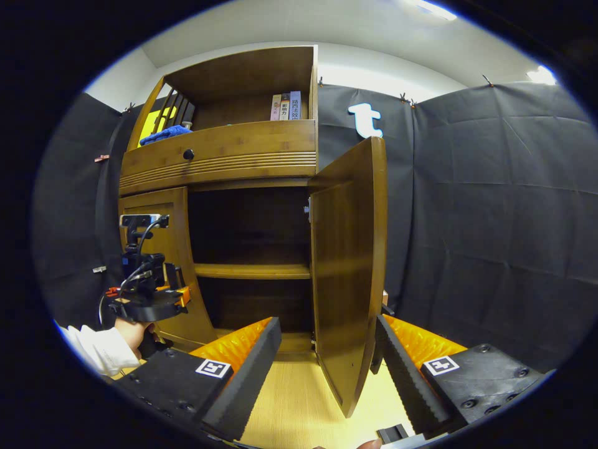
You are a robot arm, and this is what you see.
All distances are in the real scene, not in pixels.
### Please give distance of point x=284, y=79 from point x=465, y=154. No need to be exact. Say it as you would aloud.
thirty-four inches

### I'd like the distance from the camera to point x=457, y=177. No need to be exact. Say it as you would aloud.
twenty-seven inches

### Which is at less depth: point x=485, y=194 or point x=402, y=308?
point x=485, y=194

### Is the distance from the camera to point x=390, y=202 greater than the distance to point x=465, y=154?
yes

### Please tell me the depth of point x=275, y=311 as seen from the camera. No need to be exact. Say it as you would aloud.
twenty-seven inches

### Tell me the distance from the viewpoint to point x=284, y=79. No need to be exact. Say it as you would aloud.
twenty-three inches

